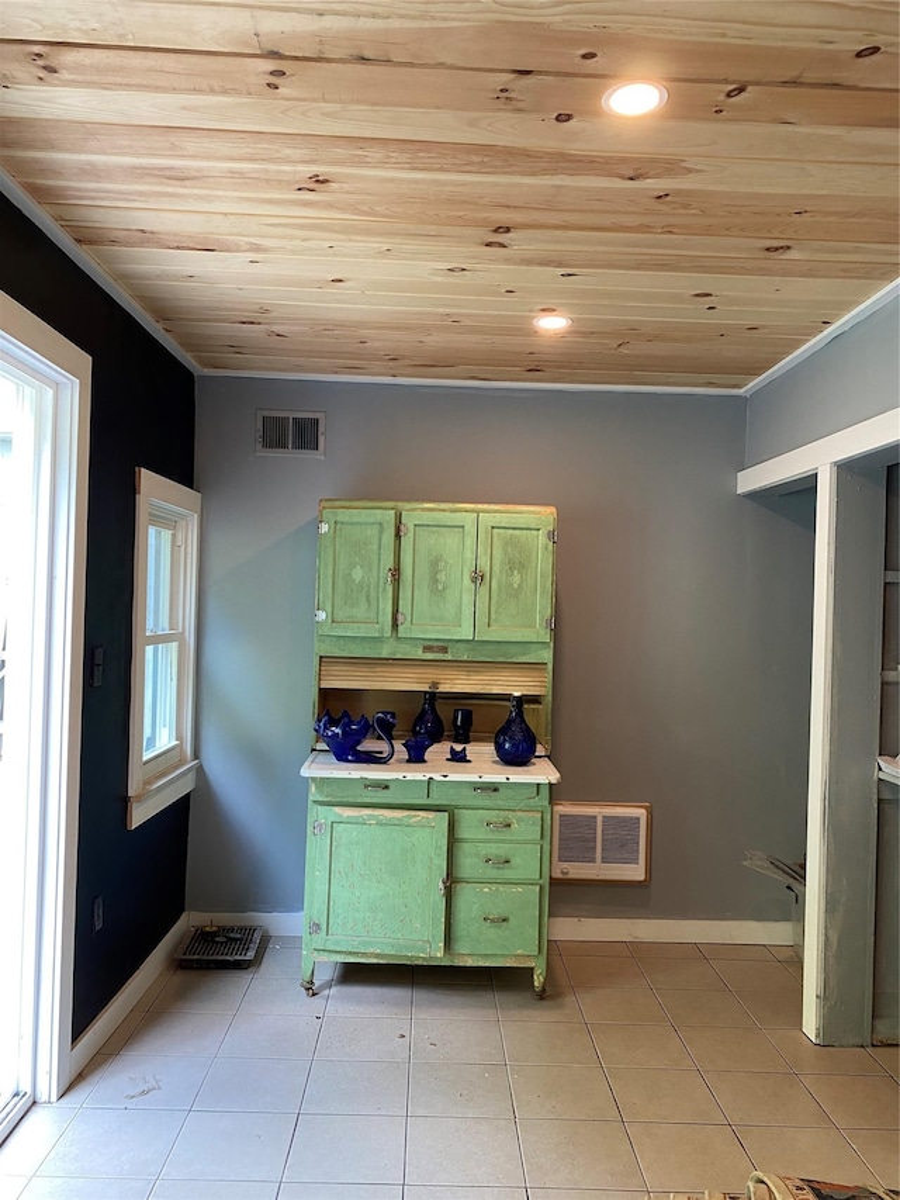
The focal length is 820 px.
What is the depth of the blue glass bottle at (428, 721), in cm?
361.5
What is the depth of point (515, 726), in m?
3.350
